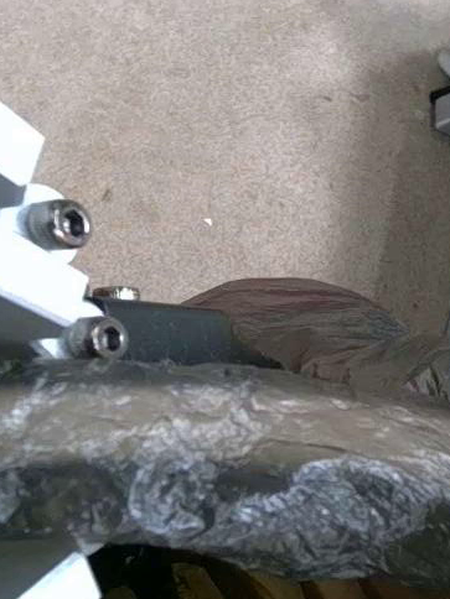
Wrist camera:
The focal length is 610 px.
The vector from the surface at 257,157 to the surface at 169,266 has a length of 169 mm.
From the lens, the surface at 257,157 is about 725 mm away.
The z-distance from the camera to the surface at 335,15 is 818 mm.
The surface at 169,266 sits 649 mm from the camera.
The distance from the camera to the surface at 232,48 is 722 mm.
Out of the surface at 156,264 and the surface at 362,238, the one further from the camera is the surface at 362,238.
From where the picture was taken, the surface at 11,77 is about 584 mm away.
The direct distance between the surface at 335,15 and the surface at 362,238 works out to 298 mm.
